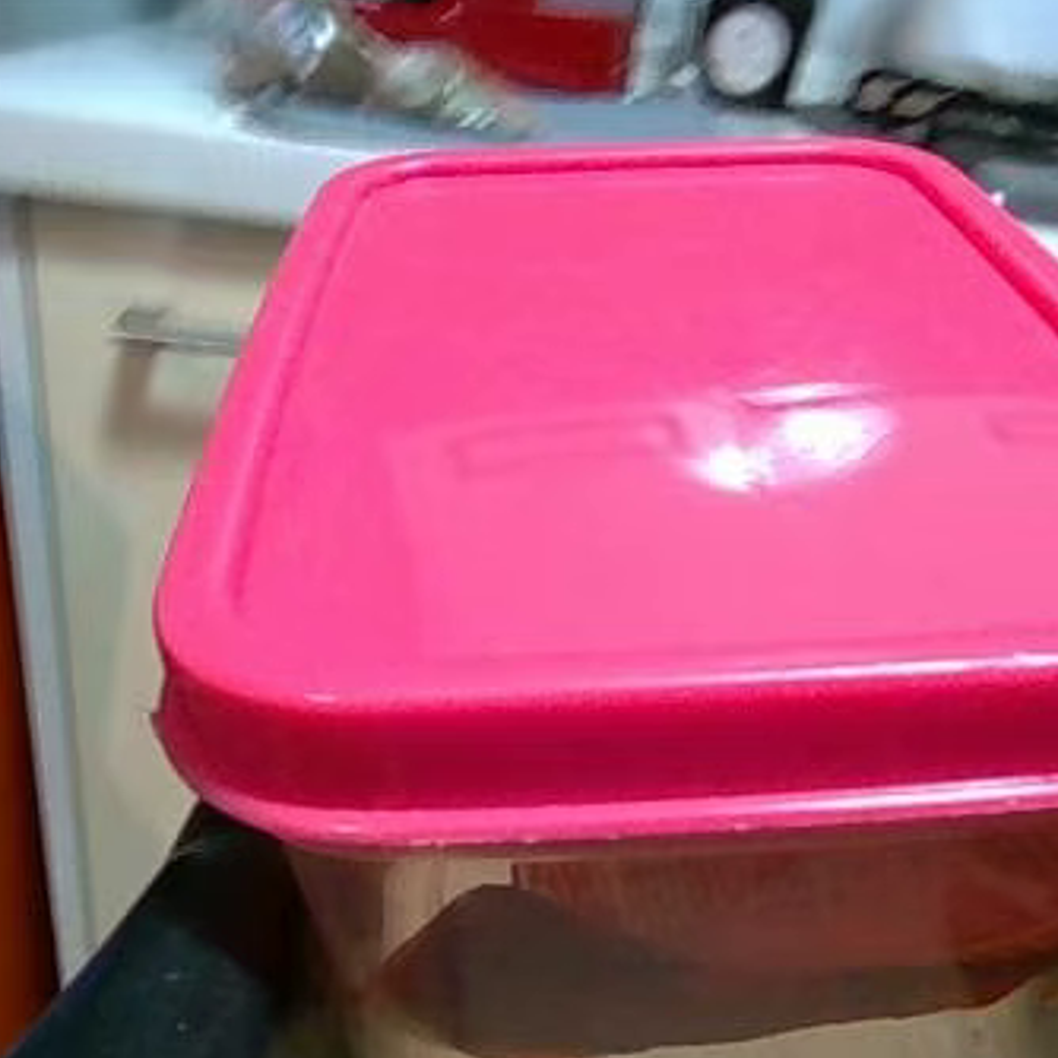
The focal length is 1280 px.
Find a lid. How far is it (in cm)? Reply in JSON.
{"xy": [660, 489], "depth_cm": 7.6}
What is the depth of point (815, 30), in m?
1.005
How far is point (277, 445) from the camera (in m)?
0.081
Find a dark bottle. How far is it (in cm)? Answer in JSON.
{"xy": [768, 1], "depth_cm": 88.6}
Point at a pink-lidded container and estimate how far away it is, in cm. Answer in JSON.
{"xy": [723, 619], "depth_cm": 6.3}
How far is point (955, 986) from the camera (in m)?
0.077
